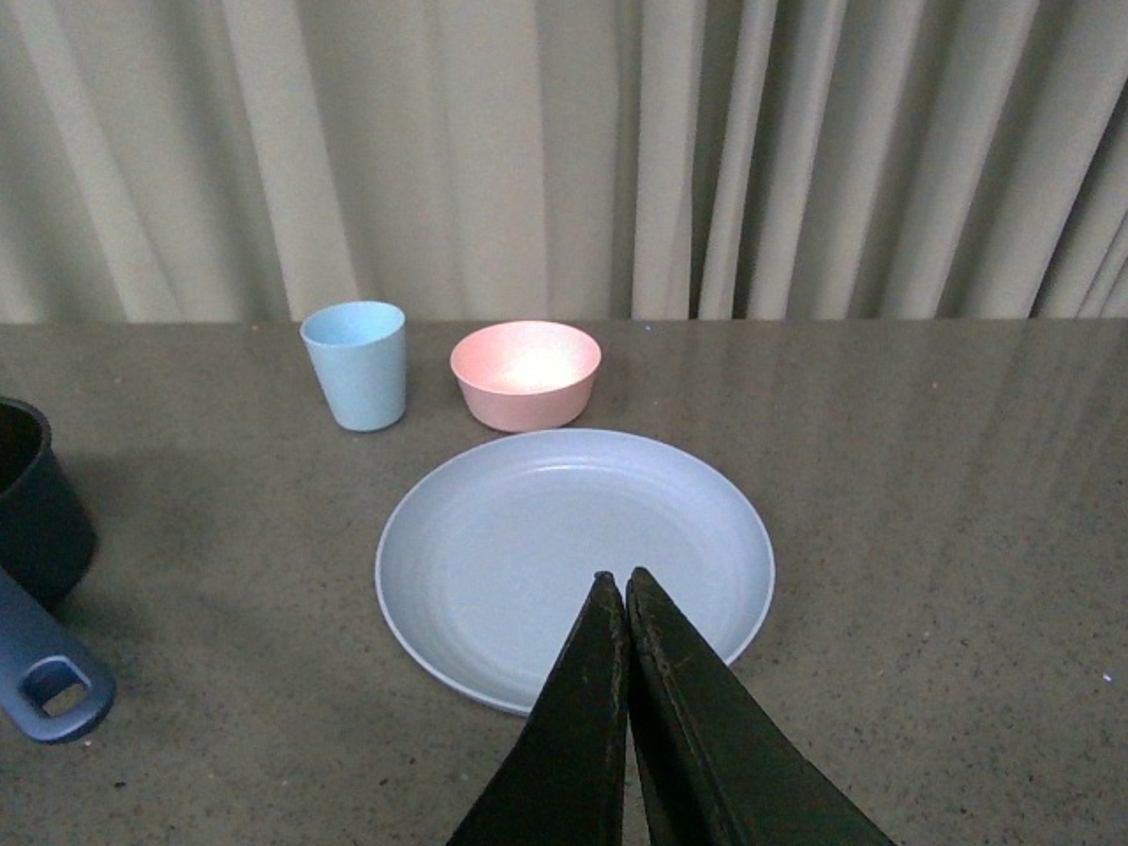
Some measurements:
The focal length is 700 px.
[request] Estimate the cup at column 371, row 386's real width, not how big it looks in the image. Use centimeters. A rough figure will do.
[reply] I'd put it at 6 centimeters.
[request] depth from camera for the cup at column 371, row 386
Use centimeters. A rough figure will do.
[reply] Roughly 52 centimeters from the viewpoint.
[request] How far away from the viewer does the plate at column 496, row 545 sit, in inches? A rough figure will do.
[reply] Roughly 17 inches from the viewpoint.
